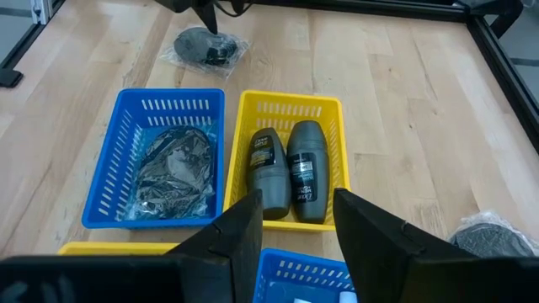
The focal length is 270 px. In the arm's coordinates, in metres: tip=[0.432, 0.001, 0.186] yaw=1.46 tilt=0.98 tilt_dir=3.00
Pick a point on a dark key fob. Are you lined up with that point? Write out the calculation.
Dark key fob: pixel (10, 76)
Going straight down, the gripper lands at: (272, 283)
Offset right in the picture ≈ -0.348 m
Offset up in the picture ≈ 0.240 m
Picture right, in the arm's axes = (cos(yaw), sin(yaw)) = (cos(1.46), sin(1.46)) = (0.111, 0.994)
Picture up, in the arm's axes = (-sin(yaw), cos(yaw)) = (-0.994, 0.111)
Move = offset right * picture right + offset up * picture up = -0.348 * (0.111, 0.994) + 0.240 * (-0.994, 0.111) = (-0.277, -0.319) m
Target = tip + move = (0.432, 0.001) + (-0.277, -0.319) = (0.155, -0.318) m
Length of the move = sqrt((-0.277)^2 + (-0.319)^2) = 0.422 m
Lined up (within 0.02 m)? 0.422 >= 0.02, so no
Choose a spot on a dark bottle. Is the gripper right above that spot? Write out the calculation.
Dark bottle: pixel (268, 173)
Going straight down, the gripper lands at: (272, 283)
Offset right in the picture ≈ -0.007 m
Offset up in the picture ≈ 0.093 m
Picture right, in the arm's axes = (cos(yaw), sin(yaw)) = (cos(1.46), sin(1.46)) = (0.111, 0.994)
Picture up, in the arm's axes = (-sin(yaw), cos(yaw)) = (-0.994, 0.111)
Move = offset right * picture right + offset up * picture up = -0.007 * (0.111, 0.994) + 0.093 * (-0.994, 0.111) = (-0.093, 0.003) m
Target = tip + move = (0.432, 0.001) + (-0.093, 0.003) = (0.339, 0.004) m
Length of the move = sqrt((-0.093)^2 + 0.003^2) = 0.093 m
Lined up (within 0.02 m)? 0.093 >= 0.02, so no
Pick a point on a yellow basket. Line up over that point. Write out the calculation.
Yellow basket: pixel (270, 109)
Going straight down, the gripper lands at: (272, 283)
Offset right in the picture ≈ -0.006 m
Offset up in the picture ≈ 0.179 m
Picture right, in the arm's axes = (cos(yaw), sin(yaw)) = (cos(1.46), sin(1.46)) = (0.111, 0.994)
Picture up, in the arm's axes = (-sin(yaw), cos(yaw)) = (-0.994, 0.111)
Move = offset right * picture right + offset up * picture up = -0.006 * (0.111, 0.994) + 0.179 * (-0.994, 0.111) = (-0.179, 0.014) m
Target = tip + move = (0.432, 0.001) + (-0.179, 0.014) = (0.253, 0.015) m
Length of the move = sqrt((-0.179)^2 + 0.014^2) = 0.180 m
Lined up to begin with (within 0.02 m)? 0.180 >= 0.02, so no
